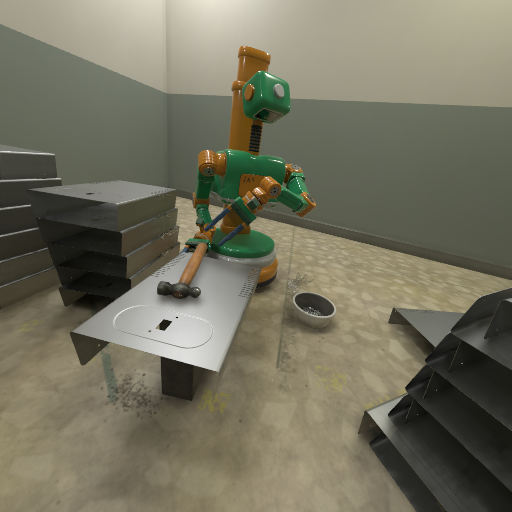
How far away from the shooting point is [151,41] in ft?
7.191

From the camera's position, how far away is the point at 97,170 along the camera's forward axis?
2092 mm

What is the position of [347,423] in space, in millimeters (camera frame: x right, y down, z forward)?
(224, 411, 548)

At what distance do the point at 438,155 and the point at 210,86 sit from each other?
2144 millimetres

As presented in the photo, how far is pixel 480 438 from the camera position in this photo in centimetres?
39.4

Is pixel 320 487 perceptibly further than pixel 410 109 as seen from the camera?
No

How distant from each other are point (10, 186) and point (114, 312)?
24.85 inches

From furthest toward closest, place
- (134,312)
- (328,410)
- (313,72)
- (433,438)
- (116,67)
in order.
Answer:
(116,67), (313,72), (328,410), (433,438), (134,312)

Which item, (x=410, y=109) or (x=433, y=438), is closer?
(x=433, y=438)

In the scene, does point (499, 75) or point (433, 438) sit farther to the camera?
point (499, 75)

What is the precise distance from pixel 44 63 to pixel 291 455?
103.51 inches

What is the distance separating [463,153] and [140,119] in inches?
112.66

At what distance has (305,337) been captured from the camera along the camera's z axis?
80.6 cm

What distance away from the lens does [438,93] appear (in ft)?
5.163

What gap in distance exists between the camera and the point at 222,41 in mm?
2085

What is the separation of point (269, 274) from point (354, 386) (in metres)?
0.533

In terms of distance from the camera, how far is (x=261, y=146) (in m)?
2.218

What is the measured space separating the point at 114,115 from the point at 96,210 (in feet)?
6.244

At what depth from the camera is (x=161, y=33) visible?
88.81 inches

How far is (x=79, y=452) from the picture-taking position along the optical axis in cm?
42.8

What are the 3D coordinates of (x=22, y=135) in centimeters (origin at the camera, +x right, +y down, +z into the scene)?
(-166.1, -85.7, 159.2)

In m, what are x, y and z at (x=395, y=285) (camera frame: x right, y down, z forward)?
(0.822, 0.174, 1.318)

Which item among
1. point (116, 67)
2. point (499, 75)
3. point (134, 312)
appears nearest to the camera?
point (134, 312)
